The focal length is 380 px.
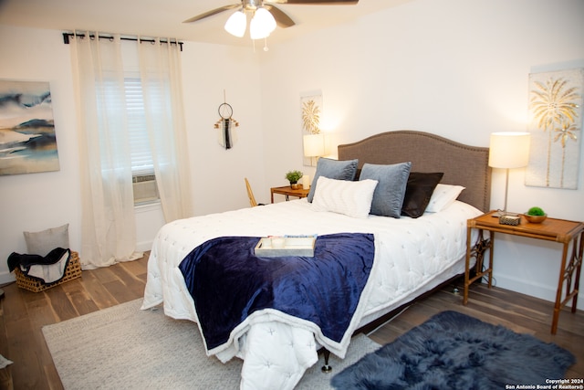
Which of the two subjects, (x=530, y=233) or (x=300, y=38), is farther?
(x=300, y=38)

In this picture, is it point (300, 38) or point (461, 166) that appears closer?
point (461, 166)

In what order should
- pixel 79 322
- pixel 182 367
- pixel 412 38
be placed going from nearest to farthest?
pixel 182 367 < pixel 79 322 < pixel 412 38

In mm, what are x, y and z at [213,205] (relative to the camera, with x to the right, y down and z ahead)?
(-1071, 138, 5168)

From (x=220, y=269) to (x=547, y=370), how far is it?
6.26 ft

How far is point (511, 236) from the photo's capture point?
3109 millimetres

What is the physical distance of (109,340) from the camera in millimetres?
2654

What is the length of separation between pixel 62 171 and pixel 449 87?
3.98 m

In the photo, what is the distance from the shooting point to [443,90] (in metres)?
3.40

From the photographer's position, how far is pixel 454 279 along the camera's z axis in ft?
10.5

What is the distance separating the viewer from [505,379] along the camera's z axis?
78.7 inches

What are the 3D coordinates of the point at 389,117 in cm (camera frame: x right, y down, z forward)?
(100, -80, 386)

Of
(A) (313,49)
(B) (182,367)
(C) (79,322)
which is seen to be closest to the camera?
(B) (182,367)

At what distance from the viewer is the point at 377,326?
2615mm

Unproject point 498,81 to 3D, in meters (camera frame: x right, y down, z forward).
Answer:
(1.68, -0.92, 3.05)

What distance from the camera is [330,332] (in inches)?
80.6

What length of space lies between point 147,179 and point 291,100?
2.10 metres

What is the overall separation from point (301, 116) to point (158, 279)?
2.86 metres

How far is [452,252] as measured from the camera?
2.93 meters

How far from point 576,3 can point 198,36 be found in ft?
12.0

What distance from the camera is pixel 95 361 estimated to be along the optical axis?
7.91ft

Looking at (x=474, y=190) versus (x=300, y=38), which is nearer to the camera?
(x=474, y=190)

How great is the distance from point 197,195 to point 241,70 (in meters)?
1.83
